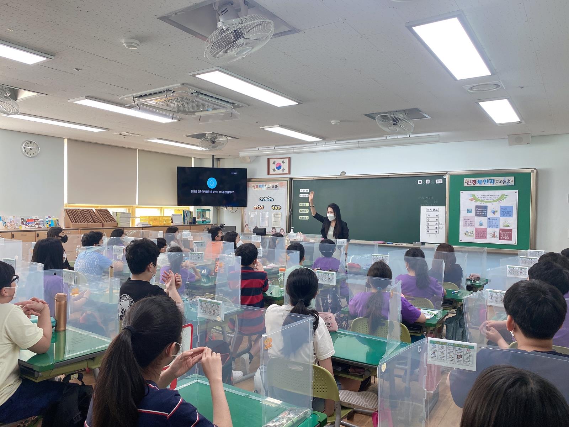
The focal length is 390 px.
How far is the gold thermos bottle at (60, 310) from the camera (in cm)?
267.2
